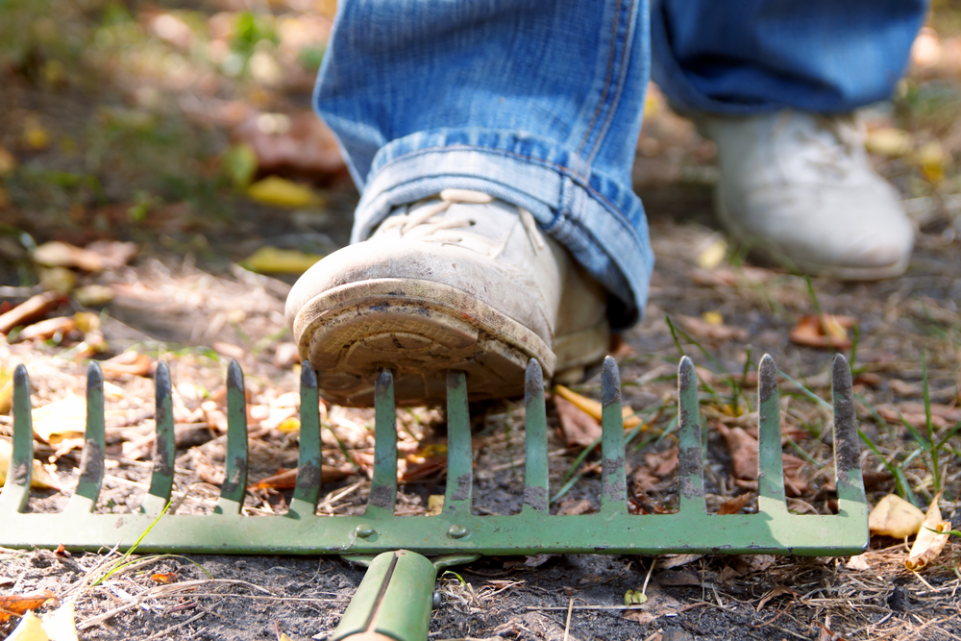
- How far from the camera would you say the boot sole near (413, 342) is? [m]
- 0.397 m
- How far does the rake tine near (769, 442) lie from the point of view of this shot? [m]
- 0.400 m
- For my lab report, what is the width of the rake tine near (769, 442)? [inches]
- 0.3 in
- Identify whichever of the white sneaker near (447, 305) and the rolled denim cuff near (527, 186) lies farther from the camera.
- the rolled denim cuff
